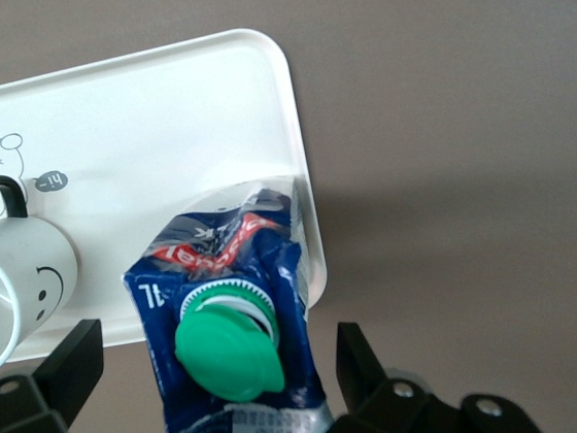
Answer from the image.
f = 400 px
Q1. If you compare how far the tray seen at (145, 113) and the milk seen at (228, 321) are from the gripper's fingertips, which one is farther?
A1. The tray

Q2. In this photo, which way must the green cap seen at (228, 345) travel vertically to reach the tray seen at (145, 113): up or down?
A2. Up

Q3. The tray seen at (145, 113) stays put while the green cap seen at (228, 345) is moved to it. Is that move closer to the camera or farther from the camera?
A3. Farther

